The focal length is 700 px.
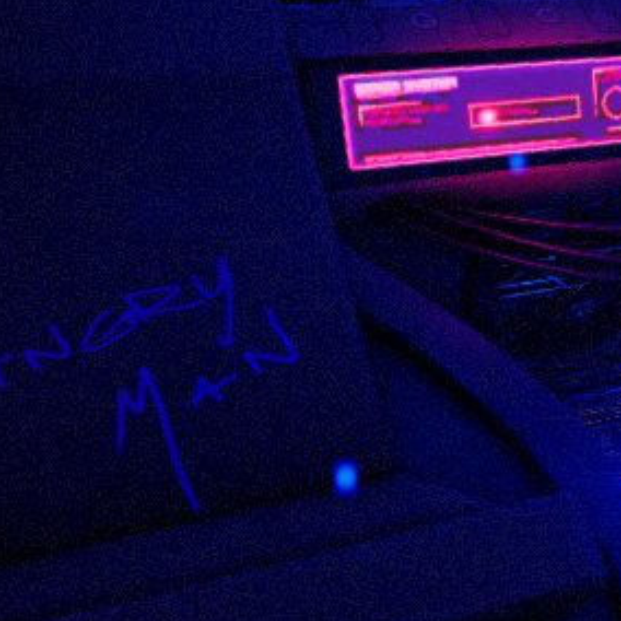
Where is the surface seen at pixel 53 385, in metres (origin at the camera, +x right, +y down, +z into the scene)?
(-1.48, 0.44, 4.57)

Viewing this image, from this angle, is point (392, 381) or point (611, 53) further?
point (611, 53)

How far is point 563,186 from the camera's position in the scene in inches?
322

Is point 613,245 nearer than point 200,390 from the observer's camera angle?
No

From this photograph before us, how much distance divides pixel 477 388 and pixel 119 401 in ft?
12.0

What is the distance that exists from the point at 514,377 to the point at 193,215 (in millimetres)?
3584

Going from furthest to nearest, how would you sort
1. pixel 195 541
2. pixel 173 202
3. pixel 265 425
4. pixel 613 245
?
pixel 613 245
pixel 173 202
pixel 265 425
pixel 195 541

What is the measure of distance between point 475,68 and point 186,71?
332 cm

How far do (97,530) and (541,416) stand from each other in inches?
168

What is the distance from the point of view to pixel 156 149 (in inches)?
226

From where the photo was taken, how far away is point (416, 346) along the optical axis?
23.6ft

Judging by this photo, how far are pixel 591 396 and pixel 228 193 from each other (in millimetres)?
16633

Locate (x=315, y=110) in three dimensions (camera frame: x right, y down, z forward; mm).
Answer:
(108, -2164, 7622)

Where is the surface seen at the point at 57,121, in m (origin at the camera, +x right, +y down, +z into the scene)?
(-1.90, -1.49, 5.93)

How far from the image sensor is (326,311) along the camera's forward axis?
483 cm

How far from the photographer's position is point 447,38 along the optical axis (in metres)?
7.65

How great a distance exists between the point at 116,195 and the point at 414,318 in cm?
327

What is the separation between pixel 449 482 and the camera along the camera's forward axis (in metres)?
6.66

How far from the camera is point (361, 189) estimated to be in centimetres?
775

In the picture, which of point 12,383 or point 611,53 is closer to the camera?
point 12,383

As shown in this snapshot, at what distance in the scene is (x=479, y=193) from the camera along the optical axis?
8060 mm

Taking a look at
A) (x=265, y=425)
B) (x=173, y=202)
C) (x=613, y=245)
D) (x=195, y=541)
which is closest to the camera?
(x=195, y=541)

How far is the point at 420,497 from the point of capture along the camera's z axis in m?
3.81
